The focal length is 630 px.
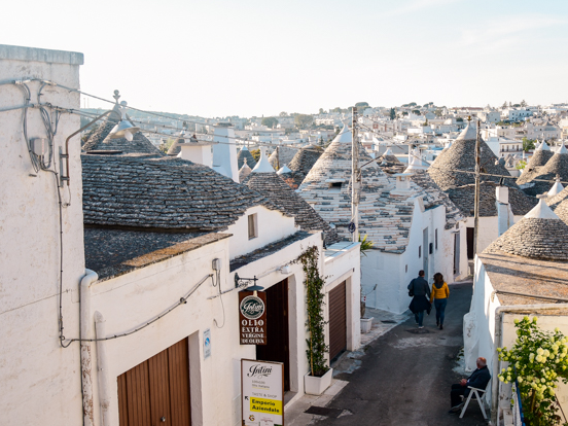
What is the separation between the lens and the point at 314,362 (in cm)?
1355

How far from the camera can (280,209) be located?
42.4 feet

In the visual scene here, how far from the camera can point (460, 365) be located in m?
15.0

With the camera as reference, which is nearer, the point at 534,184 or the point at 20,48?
the point at 20,48

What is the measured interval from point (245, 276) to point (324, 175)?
12746mm

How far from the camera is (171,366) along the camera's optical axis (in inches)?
354

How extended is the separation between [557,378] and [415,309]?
9.89 metres

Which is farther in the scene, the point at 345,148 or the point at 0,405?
the point at 345,148

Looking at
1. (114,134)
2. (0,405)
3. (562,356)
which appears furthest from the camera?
(114,134)

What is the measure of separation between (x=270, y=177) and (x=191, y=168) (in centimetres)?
630

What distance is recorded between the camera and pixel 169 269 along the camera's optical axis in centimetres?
845

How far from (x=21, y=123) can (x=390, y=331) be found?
14.3m

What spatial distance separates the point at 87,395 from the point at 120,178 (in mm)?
4844

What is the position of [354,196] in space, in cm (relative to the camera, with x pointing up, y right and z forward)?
(46, 192, 1712)

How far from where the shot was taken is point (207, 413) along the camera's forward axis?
31.4ft

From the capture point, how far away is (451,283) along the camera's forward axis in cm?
2723

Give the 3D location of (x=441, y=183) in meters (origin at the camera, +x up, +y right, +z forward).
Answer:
(1.57, 8.45, 33.40)

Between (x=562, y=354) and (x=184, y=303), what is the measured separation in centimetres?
536

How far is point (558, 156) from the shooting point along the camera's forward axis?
3613 centimetres

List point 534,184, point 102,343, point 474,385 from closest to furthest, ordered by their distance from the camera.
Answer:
point 102,343 → point 474,385 → point 534,184

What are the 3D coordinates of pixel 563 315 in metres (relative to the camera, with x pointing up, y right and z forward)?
(-1.66, 4.52, 9.99)

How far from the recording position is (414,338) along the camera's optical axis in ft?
58.2

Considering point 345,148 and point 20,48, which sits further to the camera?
point 345,148
